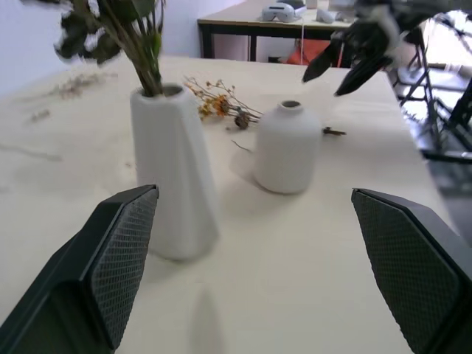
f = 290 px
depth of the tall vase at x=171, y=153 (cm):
21
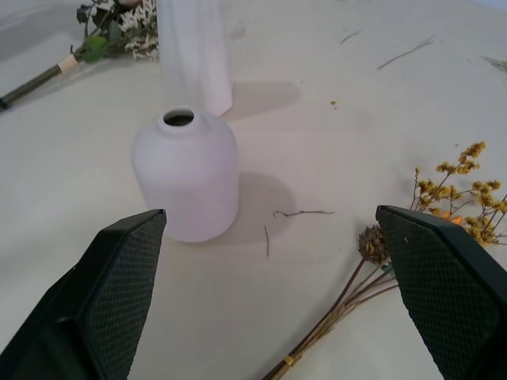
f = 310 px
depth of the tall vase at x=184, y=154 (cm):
19
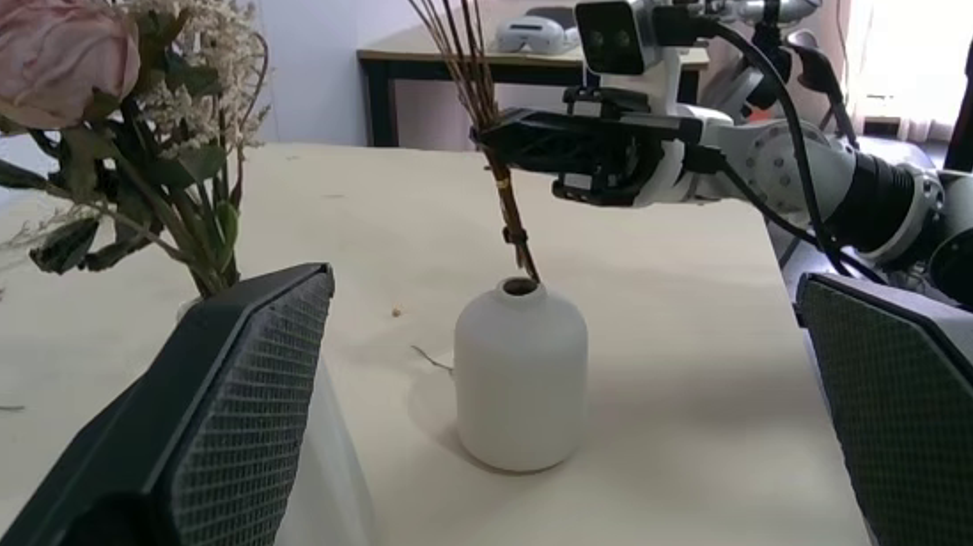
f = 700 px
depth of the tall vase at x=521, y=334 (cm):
35
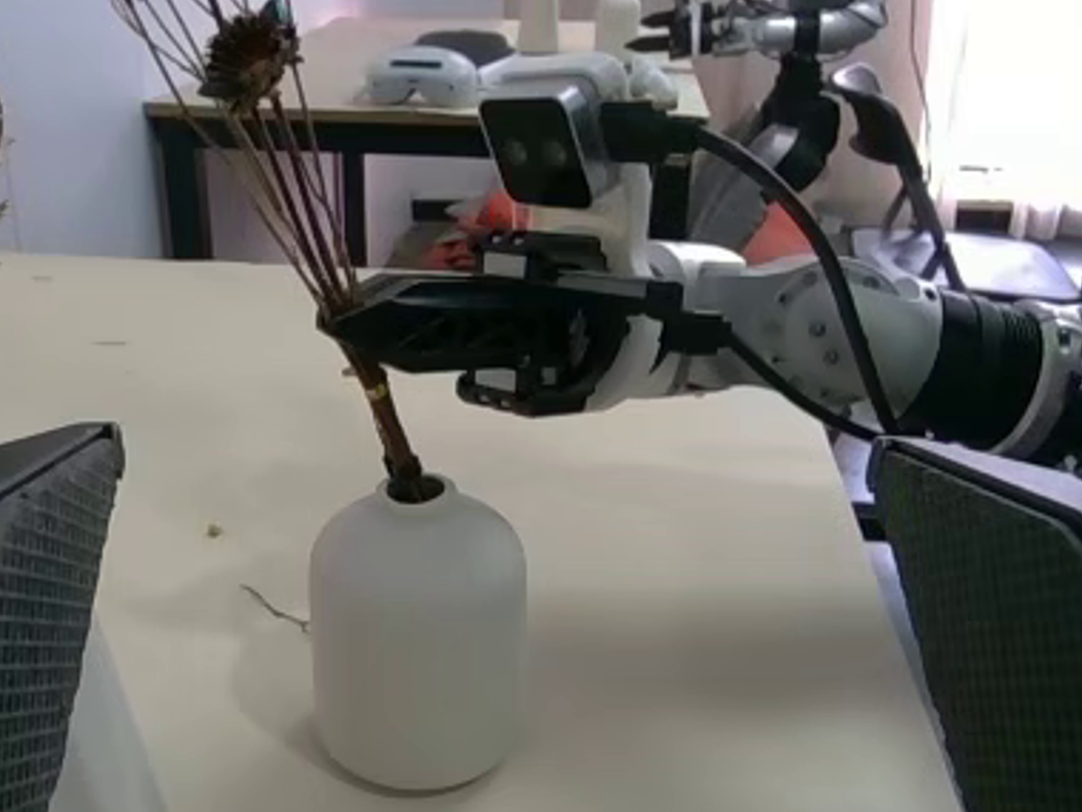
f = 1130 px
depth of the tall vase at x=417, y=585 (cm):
34
